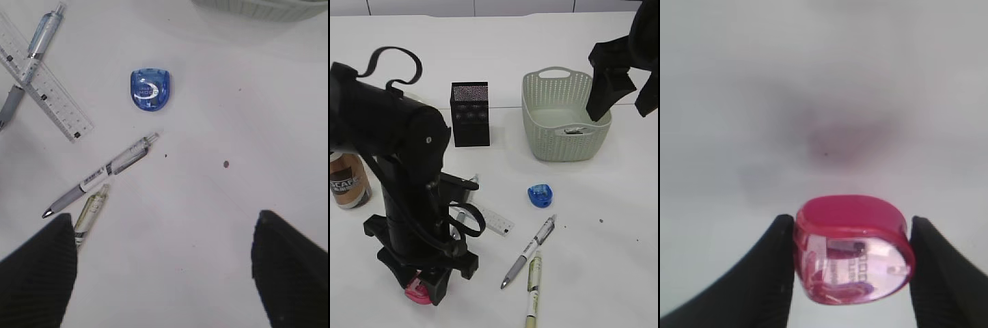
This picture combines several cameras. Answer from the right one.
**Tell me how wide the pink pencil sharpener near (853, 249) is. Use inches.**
1.4 in

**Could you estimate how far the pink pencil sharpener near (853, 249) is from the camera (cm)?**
9.8 cm

